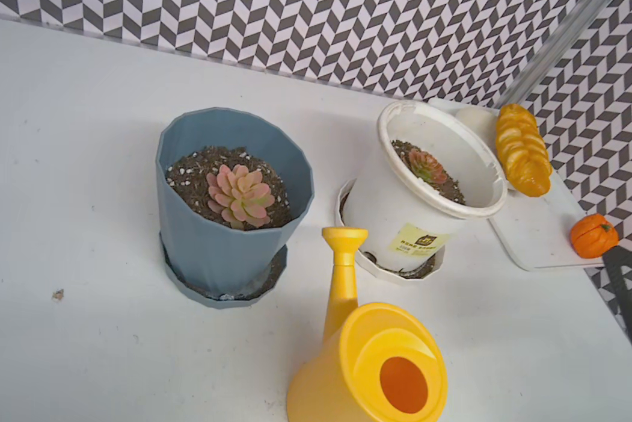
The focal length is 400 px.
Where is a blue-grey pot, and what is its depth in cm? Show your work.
Position in the image: (219, 259)
Endpoints: (159, 211), (311, 200)
Size in pixels = √((311 − 159)² + (211 − 200)²) = 152 px
True size ≈ 14.2 cm
Distance from the camera = focal length × true size / size in pixels = 400 × 14.2 / 152 = 37.4 cm
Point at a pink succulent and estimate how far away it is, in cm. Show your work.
Position in the image: (239, 194)
Endpoints: (213, 198), (271, 193)
Size in pixels = √((271 − 213)² + (198 − 193)²) = 58 px
True size ≈ 5.5 cm
Distance from the camera = focal length × true size / size in pixels = 400 × 5.5 / 58 = 37.9 cm
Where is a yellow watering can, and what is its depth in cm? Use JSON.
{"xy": [367, 392], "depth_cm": 27.7}
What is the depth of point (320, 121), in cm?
69.0
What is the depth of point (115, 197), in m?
0.45
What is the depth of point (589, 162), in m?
0.77
